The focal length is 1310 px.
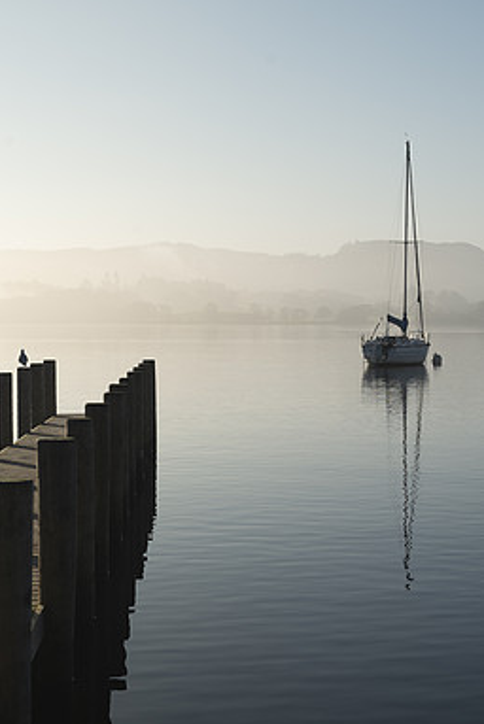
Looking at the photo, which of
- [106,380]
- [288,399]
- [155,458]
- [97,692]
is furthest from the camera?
[106,380]

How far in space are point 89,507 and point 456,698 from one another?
4706 mm

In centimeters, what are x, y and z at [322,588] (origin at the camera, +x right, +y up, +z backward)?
(113, -319, -1834)

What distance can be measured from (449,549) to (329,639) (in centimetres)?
674

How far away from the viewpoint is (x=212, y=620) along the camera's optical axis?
54.4 ft

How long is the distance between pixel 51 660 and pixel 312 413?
41.4 meters

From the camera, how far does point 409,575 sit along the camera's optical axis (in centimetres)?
1924

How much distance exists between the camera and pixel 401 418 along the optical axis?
164 feet

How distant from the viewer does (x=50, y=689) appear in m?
11.5

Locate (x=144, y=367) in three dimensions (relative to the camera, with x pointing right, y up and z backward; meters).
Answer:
(-2.40, -0.15, -32.44)

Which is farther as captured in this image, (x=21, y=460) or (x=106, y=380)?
(x=106, y=380)

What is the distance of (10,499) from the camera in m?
8.64

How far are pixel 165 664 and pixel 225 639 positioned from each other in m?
1.15

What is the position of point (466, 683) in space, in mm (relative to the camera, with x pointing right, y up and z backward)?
(2302, -3304, -13329)

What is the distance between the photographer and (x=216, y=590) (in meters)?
18.5

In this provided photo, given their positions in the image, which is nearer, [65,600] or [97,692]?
[65,600]

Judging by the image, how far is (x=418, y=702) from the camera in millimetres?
12719

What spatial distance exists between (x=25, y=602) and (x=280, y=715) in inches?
173

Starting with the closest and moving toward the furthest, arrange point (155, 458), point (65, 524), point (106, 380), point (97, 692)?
point (65, 524), point (97, 692), point (155, 458), point (106, 380)

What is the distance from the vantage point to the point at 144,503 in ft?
88.8

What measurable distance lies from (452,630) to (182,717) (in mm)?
4547

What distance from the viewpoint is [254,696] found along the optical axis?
1292 centimetres

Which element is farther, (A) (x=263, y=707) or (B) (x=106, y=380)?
(B) (x=106, y=380)
